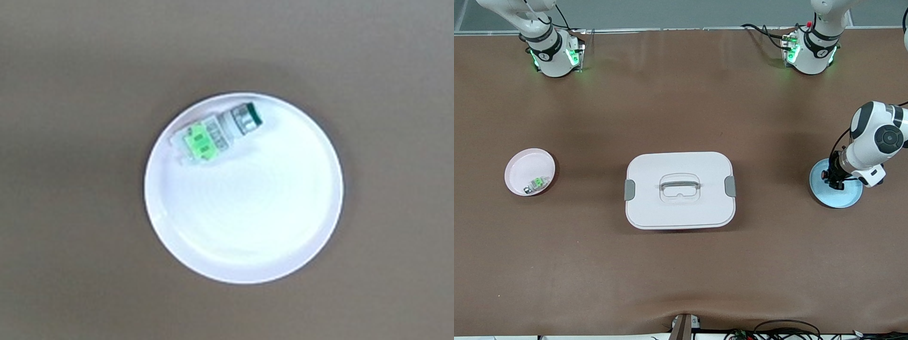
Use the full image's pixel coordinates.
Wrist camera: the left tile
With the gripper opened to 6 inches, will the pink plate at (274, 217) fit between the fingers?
no

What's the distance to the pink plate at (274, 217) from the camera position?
about 25.2 inches

